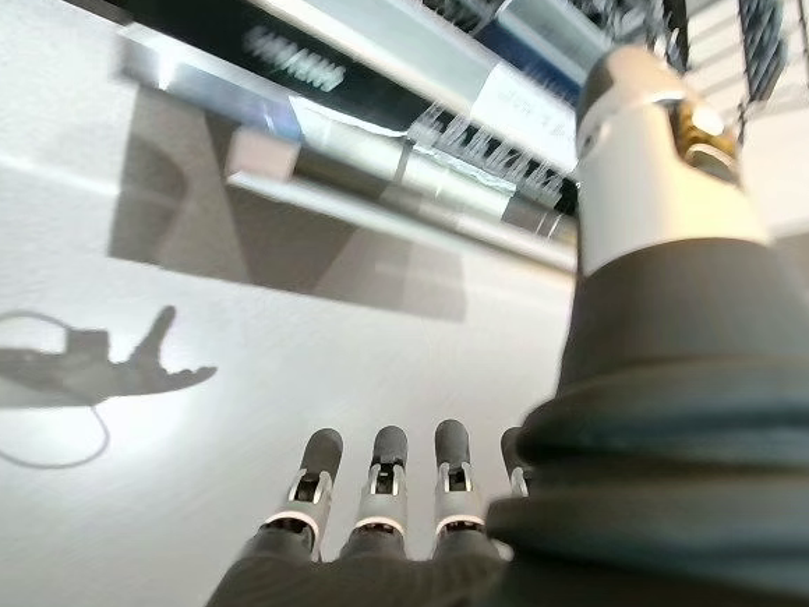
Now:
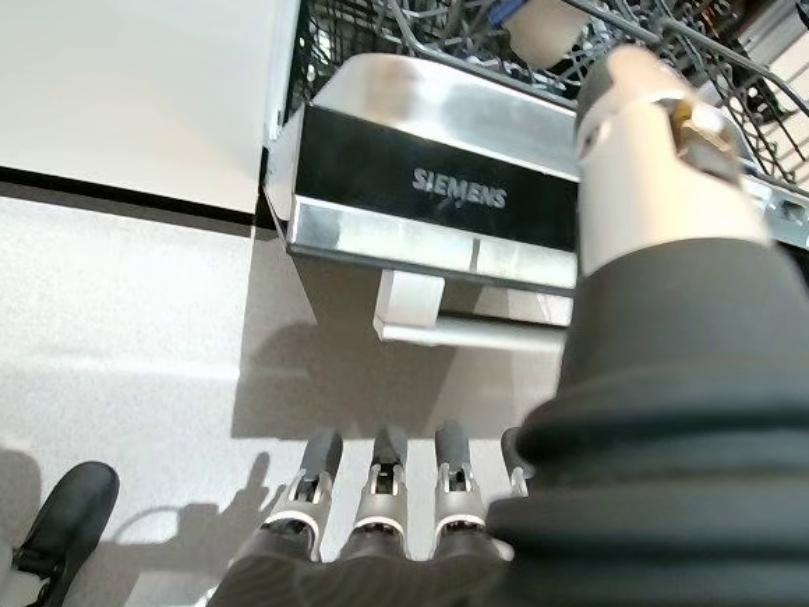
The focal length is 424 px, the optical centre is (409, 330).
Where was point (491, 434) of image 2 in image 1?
[374, 303]
